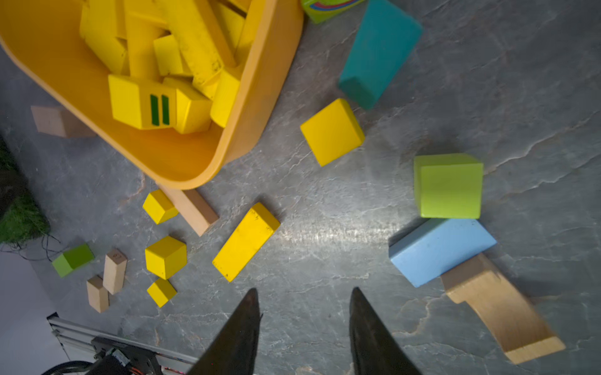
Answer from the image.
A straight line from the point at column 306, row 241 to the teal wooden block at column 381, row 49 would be 15.0 centimeters long.
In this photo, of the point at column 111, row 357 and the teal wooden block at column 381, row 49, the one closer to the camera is the teal wooden block at column 381, row 49.
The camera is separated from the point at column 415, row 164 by 14.1 centimeters.
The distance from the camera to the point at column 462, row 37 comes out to 12.2 centimeters.
